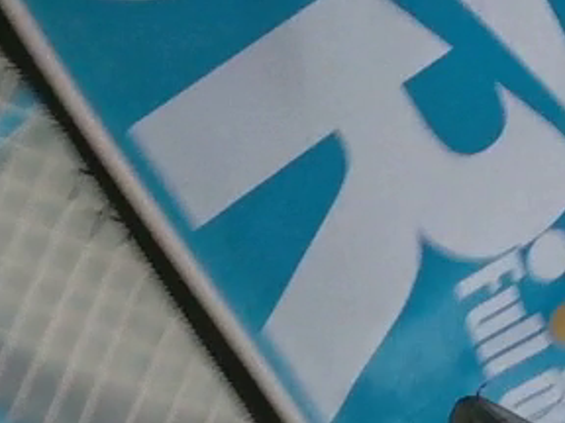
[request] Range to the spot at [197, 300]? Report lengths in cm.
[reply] 20.1 centimetres
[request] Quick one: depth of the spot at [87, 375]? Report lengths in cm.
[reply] 21.7 centimetres
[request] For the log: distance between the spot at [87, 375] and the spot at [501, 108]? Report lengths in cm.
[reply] 12.5 centimetres
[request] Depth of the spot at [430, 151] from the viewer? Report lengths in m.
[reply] 0.213 metres
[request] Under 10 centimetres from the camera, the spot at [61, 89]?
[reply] nope
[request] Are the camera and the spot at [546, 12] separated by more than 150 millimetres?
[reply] yep
